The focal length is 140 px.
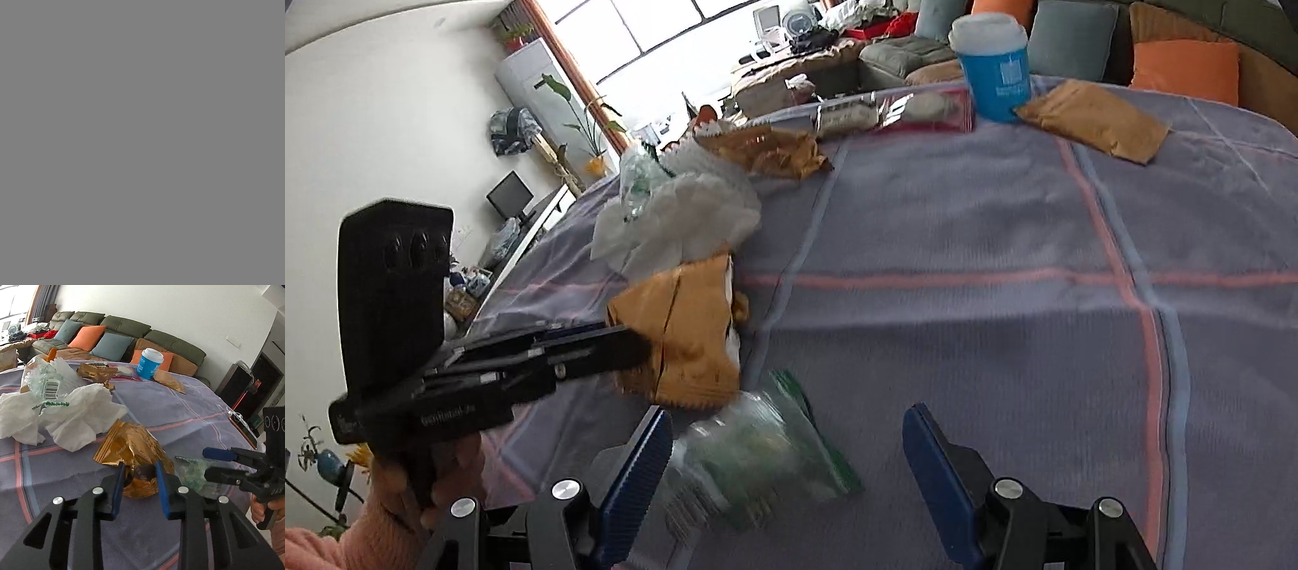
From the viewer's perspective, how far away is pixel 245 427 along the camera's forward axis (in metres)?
0.410

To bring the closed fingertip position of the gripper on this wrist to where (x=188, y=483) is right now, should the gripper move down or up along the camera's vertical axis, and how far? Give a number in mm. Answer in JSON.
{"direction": "down", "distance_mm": 30}

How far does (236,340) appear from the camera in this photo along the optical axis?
1027 millimetres

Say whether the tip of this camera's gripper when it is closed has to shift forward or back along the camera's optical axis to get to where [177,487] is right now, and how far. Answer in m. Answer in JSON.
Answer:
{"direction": "back", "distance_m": 0.047}

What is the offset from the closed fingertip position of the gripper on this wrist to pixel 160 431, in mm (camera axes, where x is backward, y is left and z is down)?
(-77, -29, -31)

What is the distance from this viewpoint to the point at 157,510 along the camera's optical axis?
0.118 metres

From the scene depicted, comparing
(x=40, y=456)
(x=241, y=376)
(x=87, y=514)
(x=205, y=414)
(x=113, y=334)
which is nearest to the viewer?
(x=87, y=514)

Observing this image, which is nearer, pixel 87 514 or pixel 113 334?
pixel 87 514

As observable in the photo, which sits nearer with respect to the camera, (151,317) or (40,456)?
(40,456)

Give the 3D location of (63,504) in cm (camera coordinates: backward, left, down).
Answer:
(-5.9, 4.6, 4.4)

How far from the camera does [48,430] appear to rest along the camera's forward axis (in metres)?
0.116

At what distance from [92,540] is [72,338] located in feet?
7.017

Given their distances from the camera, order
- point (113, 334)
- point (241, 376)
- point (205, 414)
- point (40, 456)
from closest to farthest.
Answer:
point (40, 456)
point (205, 414)
point (241, 376)
point (113, 334)

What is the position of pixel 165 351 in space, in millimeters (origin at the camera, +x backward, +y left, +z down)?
(-1240, -247, -799)

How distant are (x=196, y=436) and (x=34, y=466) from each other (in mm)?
247

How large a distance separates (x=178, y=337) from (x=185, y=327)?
15.9 centimetres

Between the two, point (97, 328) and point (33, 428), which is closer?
point (33, 428)

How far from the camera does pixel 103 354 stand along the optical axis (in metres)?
1.260

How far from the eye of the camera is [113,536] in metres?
0.085

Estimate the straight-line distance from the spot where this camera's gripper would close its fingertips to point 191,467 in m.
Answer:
0.073

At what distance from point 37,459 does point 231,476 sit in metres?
0.201

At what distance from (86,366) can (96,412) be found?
2.72 inches

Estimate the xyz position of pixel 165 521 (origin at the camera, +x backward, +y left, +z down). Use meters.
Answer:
(-0.112, -0.024, 0.094)

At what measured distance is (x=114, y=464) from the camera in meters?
0.121

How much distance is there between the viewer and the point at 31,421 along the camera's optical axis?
10.6 cm

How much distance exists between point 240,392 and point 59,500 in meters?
1.570

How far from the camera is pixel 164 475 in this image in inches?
3.77
